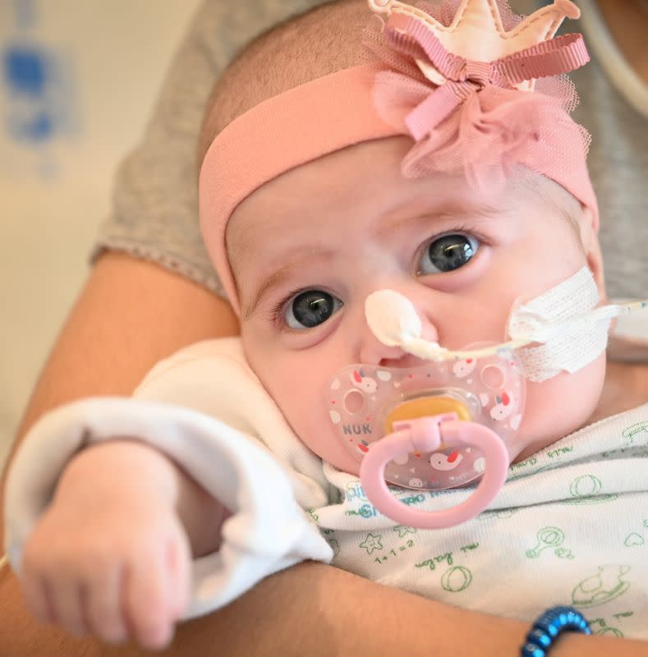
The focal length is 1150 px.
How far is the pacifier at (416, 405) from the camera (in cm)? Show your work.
Opposite edges: (506, 341), (431, 530)
True size ≈ 5.0 cm
Size in the image = sqrt((506 - 431)^2 + (530 - 341)^2) = 203 px
Distance from the camera = focal length * true size / size in the image = 1150 * 5.0 / 203 = 28.3 cm
